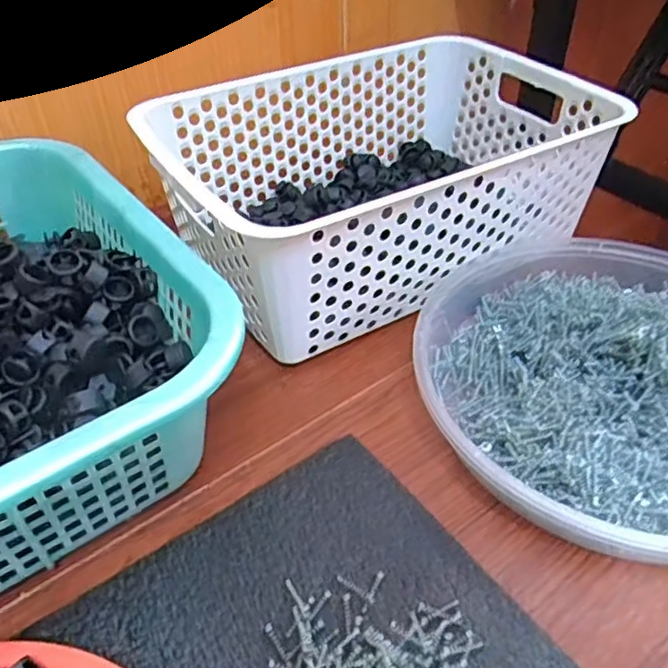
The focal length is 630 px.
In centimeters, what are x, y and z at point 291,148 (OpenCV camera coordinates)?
(-3.5, -15.4, 51.8)

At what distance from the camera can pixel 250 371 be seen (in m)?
0.40

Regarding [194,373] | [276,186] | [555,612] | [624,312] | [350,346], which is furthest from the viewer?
[276,186]

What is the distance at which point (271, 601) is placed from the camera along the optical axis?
0.929ft

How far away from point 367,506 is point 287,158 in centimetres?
31.4

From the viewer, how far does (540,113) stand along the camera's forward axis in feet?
1.62

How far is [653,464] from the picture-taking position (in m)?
0.33

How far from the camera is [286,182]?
20.75 inches

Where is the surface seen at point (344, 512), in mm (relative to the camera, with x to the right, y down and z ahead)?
(5, 90, 316)

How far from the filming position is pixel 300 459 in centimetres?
35.2

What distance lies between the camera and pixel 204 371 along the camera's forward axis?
26.1 cm

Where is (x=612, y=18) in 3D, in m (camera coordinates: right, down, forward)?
(0.356, -0.403, 0.799)

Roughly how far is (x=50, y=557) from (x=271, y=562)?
10.3cm

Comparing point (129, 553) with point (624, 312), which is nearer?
point (129, 553)

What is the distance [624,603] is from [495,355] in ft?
0.49

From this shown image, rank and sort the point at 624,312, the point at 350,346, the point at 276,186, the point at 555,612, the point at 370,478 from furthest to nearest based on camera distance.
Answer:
the point at 276,186
the point at 350,346
the point at 624,312
the point at 370,478
the point at 555,612

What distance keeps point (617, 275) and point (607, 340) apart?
8.8cm

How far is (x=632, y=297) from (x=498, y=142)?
226mm

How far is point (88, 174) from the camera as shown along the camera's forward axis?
39.2 centimetres

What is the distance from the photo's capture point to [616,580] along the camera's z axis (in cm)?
30.0

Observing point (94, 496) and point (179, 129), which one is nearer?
point (94, 496)

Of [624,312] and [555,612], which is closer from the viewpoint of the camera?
[555,612]

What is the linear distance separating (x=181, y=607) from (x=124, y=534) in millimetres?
60
